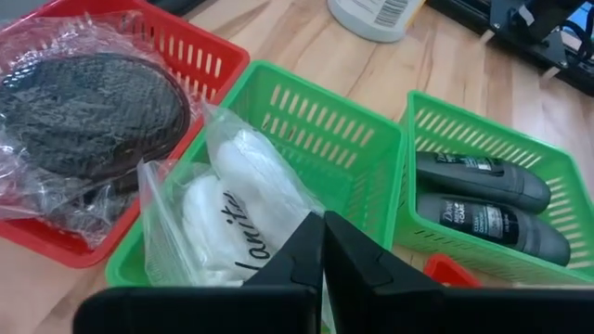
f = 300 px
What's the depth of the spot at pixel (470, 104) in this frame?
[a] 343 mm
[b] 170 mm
[a] 343 mm
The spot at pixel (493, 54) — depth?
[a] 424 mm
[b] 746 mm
[a] 424 mm
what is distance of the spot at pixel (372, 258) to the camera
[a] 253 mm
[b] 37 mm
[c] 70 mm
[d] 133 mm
[c] 70 mm
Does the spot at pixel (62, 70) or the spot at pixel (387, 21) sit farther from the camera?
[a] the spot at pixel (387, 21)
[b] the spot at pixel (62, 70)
[a] the spot at pixel (387, 21)
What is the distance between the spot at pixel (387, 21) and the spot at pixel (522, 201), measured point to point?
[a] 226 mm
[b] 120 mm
[a] 226 mm
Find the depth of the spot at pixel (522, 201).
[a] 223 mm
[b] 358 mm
[a] 223 mm
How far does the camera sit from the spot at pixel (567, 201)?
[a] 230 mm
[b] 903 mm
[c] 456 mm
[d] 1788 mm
[a] 230 mm
